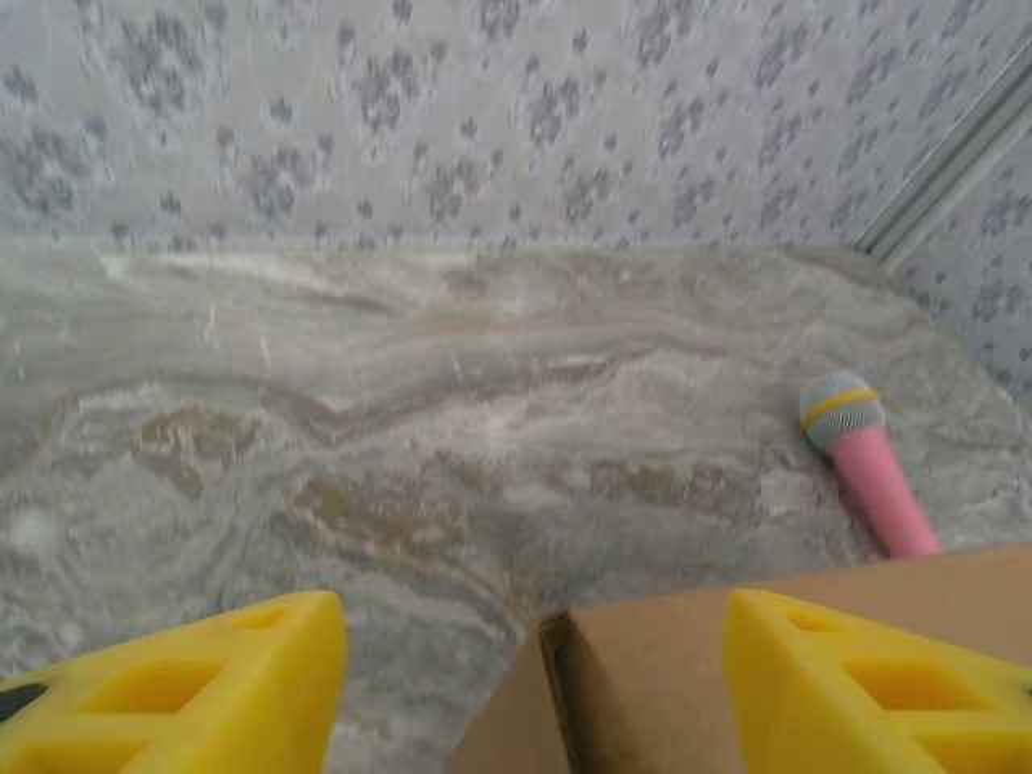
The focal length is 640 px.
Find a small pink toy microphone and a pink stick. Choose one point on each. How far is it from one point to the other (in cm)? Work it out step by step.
Small pink toy microphone: pixel (840, 407), depth ~ 41.3 cm
Pink stick: pixel (865, 460), depth ~ 40.4 cm
Offset in the image plane ~ 3.6 cm
Depth offset = 41.3 - 40.4 = 0.9 cm
Total distance = sqrt(offset in the image plane**2 + depth offset**2) = sqrt(3.6**2 + 0.9**2) = 3.7 cm
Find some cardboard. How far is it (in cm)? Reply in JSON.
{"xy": [615, 686], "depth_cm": 11.2}
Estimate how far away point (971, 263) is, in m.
0.667
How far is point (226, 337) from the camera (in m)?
0.338
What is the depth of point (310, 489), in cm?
29.8
